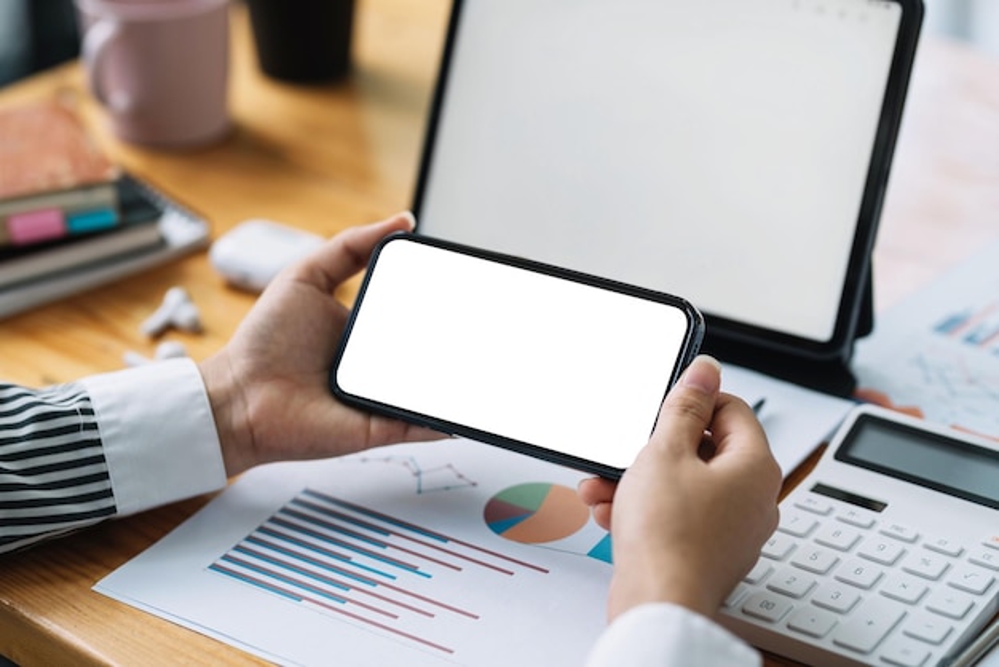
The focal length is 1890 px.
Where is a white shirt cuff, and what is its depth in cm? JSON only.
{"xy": [157, 434], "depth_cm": 83.6}
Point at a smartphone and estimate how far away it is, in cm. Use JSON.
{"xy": [513, 353], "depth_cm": 80.6}
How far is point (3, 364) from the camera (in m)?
0.939
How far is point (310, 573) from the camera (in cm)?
78.7
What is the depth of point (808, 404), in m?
0.895
